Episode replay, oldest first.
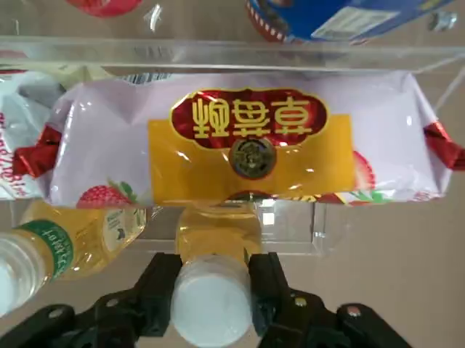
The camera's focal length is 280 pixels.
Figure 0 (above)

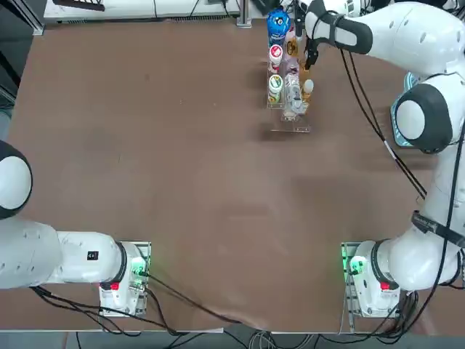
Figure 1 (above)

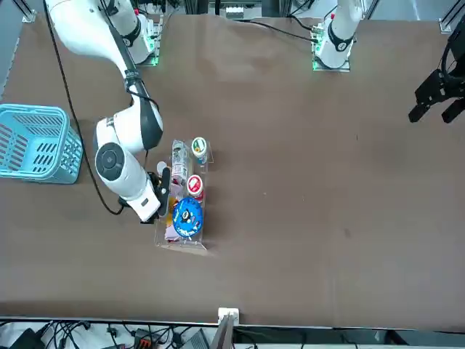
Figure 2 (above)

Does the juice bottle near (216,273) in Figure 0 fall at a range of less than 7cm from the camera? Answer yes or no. No
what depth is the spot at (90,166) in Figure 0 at 11.1cm
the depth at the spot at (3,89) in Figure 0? 11.9cm
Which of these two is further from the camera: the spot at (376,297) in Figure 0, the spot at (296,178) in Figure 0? The spot at (376,297) in Figure 0
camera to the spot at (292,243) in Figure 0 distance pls 30.2cm
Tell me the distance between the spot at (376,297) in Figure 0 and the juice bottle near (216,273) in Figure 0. 27.7cm
